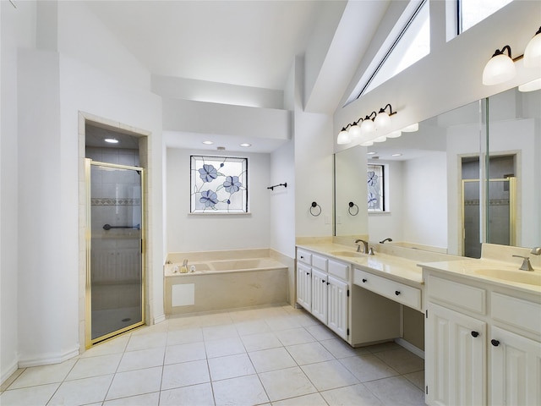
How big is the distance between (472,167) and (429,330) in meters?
1.18

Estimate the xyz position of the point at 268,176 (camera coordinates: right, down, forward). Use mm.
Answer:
(-35, -438, 4645)

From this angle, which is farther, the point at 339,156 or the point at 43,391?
the point at 339,156

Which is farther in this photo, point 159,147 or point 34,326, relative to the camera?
point 159,147

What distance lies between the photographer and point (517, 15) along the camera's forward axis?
168 centimetres

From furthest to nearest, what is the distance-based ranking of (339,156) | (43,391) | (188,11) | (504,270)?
(339,156) > (188,11) > (43,391) > (504,270)

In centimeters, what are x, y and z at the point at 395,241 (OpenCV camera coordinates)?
(122, 37, 275)

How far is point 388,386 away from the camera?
2.06m

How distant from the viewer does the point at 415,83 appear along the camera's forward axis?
2.44 m

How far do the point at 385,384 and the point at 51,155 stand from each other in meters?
3.21

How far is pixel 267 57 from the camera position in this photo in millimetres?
3562

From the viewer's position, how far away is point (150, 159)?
10.5ft

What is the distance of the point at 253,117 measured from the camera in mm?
3553

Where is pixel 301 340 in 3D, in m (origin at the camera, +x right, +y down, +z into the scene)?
(0.30, 1.36, 2.79)

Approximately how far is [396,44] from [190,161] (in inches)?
120

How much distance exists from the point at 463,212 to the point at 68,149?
128 inches

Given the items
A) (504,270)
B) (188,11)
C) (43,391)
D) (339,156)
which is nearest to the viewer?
(504,270)

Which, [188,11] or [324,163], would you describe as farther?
[324,163]

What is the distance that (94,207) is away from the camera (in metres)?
2.79

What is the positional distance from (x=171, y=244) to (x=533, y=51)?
13.9 feet

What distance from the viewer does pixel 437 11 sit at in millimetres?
2221

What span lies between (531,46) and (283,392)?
2.57 metres

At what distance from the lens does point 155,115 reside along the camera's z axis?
3219 millimetres
